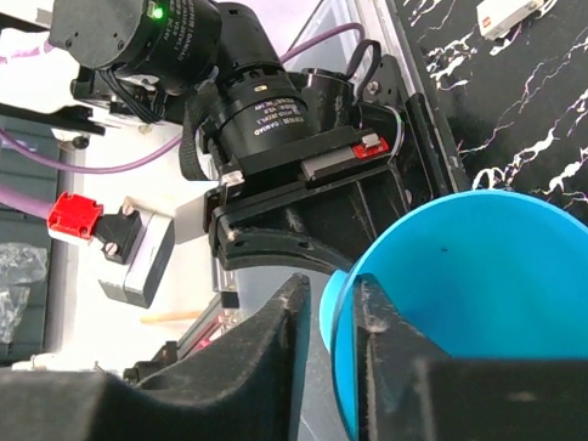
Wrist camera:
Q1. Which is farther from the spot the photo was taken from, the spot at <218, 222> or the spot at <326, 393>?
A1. the spot at <326, 393>

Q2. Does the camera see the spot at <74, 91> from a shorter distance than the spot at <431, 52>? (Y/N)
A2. Y

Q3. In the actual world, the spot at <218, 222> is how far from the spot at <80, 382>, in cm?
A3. 23.5 cm

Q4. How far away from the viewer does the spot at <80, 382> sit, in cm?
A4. 3.5 cm

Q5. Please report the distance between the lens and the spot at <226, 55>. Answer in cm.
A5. 29.7 cm

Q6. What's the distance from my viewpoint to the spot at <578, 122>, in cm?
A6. 35.7 cm

